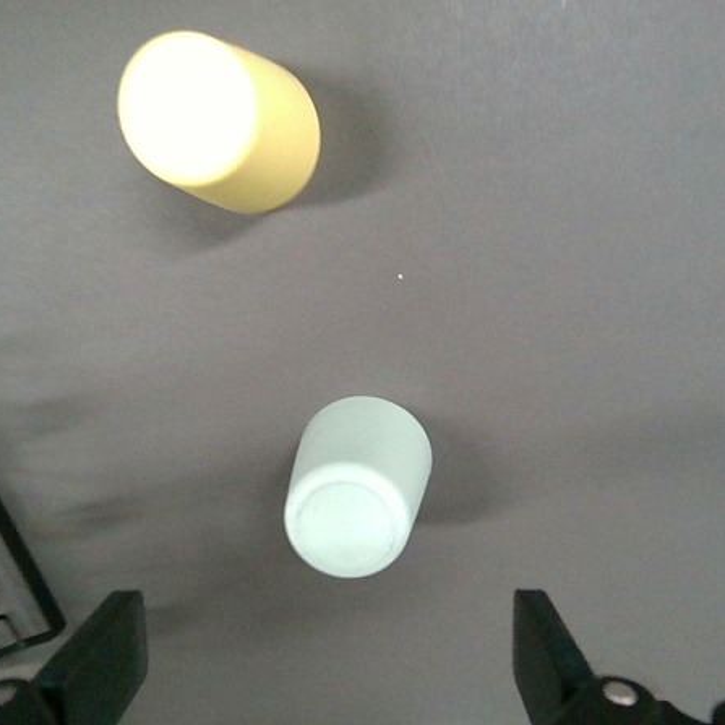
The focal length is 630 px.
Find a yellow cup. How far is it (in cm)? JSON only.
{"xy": [218, 120], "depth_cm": 24.3}
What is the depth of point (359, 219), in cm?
32.7
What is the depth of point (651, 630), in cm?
37.2
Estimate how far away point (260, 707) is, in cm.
40.8
